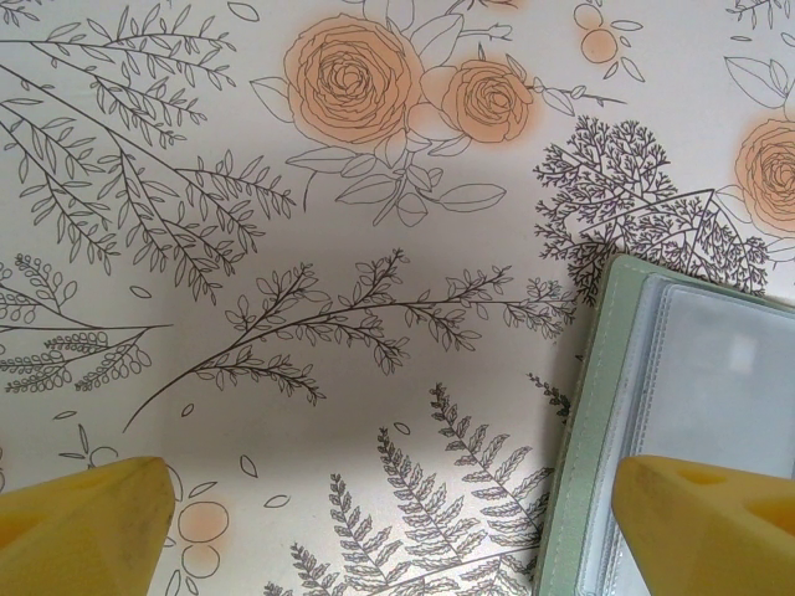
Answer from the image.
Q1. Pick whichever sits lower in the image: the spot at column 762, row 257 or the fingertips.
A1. the fingertips

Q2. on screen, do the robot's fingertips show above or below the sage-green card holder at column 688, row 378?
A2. below

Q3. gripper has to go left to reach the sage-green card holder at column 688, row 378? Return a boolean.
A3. false

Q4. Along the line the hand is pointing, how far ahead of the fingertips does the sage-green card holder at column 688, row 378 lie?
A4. 1.8 inches

